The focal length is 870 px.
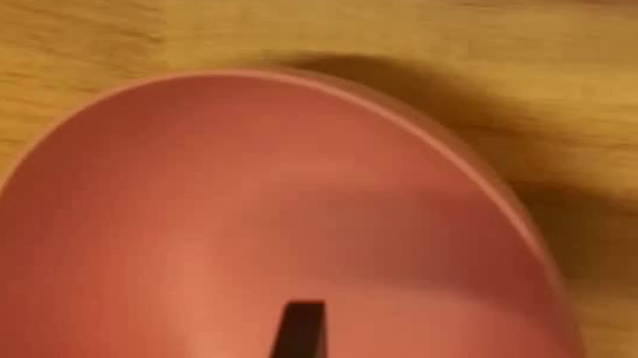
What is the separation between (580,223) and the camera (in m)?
0.25

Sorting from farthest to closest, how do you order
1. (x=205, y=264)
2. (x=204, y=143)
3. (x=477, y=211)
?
(x=205, y=264)
(x=204, y=143)
(x=477, y=211)

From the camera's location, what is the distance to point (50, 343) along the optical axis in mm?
281

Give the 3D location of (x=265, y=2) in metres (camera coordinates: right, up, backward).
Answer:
(-0.015, 0.052, -0.262)

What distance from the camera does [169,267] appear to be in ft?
0.98

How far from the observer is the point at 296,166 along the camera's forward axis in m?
0.27

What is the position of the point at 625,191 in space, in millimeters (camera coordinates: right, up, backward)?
(89, -3, -245)

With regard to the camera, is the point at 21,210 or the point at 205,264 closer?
the point at 21,210

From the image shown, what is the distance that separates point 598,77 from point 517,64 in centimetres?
2.3

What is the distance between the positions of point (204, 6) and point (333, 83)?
0.06 m

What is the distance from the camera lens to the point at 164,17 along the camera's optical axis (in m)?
0.27

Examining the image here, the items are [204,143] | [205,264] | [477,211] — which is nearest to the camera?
[477,211]

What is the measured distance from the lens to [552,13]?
23.7cm

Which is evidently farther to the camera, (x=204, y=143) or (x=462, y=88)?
(x=204, y=143)

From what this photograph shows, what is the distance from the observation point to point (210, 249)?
0.961 ft

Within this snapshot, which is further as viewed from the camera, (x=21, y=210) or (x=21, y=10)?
(x=21, y=10)

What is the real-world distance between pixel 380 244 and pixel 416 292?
0.02 m

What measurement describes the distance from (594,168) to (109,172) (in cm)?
14.6

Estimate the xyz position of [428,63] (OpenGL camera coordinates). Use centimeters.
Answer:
(3.2, 3.4, -25.2)

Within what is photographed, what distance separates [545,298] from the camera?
0.785 feet

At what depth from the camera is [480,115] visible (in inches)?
9.92

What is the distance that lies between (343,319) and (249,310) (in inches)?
1.32

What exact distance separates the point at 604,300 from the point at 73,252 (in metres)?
0.17
